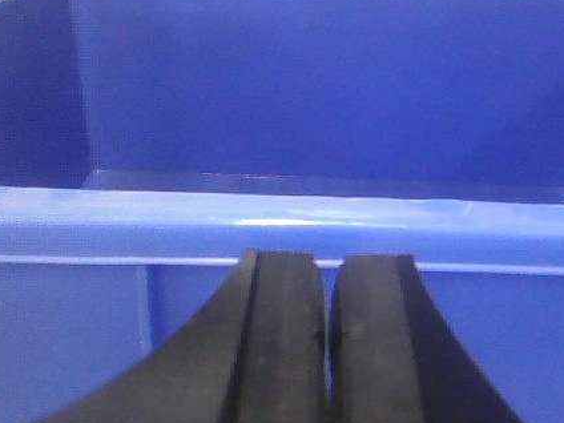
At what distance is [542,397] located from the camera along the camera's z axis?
22.6 cm

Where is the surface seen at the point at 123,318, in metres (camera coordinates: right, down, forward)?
(-0.047, 0.031, 0.202)

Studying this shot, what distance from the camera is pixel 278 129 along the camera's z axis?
1.700ft

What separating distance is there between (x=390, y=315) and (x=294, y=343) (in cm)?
1.7

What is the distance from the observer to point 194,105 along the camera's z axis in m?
0.51

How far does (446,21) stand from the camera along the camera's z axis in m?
0.48

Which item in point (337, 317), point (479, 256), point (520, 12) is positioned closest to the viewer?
point (337, 317)

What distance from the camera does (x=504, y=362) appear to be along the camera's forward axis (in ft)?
0.71

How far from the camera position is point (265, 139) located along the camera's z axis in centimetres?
52.2

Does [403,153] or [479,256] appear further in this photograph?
[403,153]

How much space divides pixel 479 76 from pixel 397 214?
1.162ft

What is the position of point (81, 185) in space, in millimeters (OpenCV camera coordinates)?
(-155, -21, 518)

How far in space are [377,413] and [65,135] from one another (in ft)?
1.43

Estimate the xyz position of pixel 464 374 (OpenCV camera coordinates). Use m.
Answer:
(0.024, 0.021, 0.088)

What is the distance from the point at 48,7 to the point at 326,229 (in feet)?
1.12

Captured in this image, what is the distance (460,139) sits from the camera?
1.705ft

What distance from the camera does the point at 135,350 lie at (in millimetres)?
211

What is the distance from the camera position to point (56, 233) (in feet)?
0.59

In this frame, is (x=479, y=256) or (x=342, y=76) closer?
(x=479, y=256)

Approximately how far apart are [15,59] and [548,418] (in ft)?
1.11

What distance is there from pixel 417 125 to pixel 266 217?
1.182 feet

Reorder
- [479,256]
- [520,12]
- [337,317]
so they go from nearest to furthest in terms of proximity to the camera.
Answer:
[337,317] < [479,256] < [520,12]
